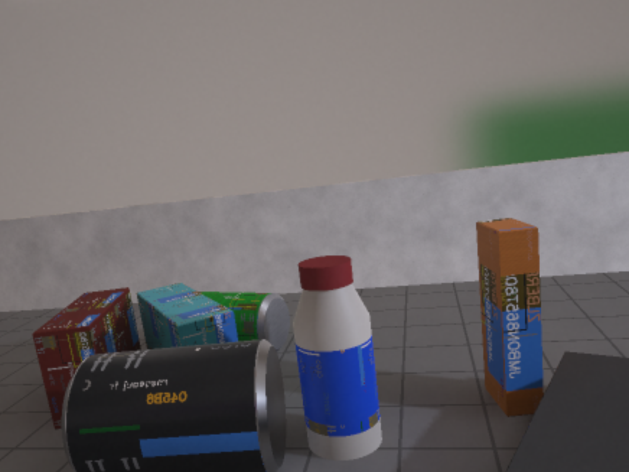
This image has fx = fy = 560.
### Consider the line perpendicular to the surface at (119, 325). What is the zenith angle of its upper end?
90 deg.

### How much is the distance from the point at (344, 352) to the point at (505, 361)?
4.1 in.

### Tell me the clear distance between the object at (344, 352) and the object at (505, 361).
3.0 in.

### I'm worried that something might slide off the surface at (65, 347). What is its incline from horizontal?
90 deg.

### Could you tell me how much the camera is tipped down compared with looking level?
10 deg.

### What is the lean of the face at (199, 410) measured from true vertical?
26 deg.

